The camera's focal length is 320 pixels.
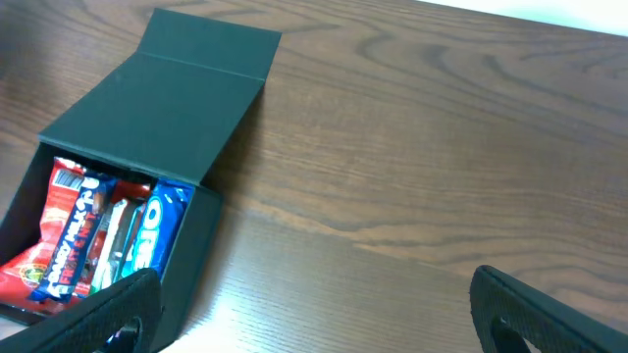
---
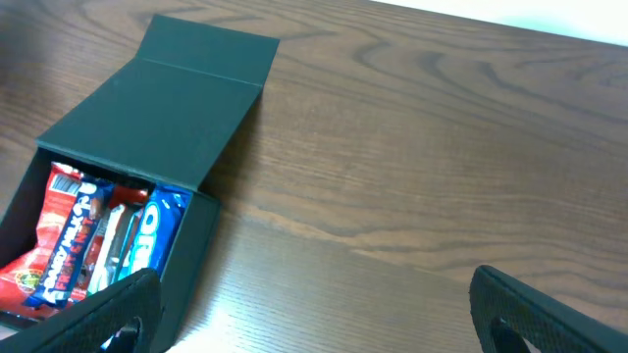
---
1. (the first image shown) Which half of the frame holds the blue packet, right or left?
left
